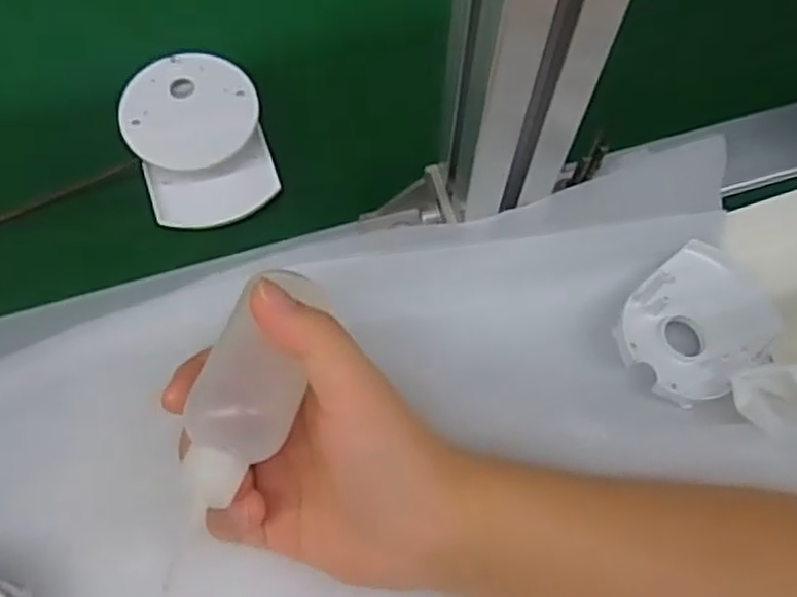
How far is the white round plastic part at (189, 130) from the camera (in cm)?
37.2
